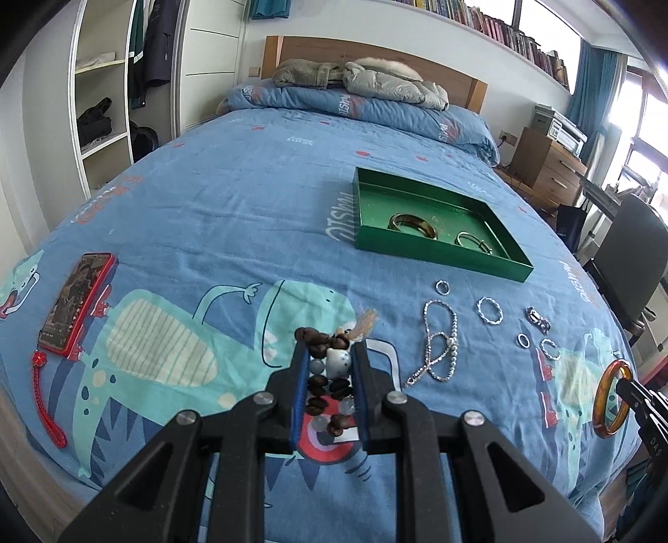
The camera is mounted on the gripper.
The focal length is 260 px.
The spot at pixel column 128, row 209 nearer to the lens than the spot at pixel column 201, row 318? Return a boolean. false
Who's farther from the camera here, the spot at pixel column 363, row 196 or the spot at pixel column 309, row 236? Use a full sentence. Of the spot at pixel column 363, row 196 and the spot at pixel column 309, row 236, the one with the larger depth is the spot at pixel column 363, row 196.
Compared with the spot at pixel column 253, row 368, is the spot at pixel column 444, row 100 closer to the camera? Return a boolean. false
I want to know how far the spot at pixel column 319, row 299 is from the camera. Use a full sentence. From where the picture was taken, the spot at pixel column 319, row 299 is about 10.2 inches away.
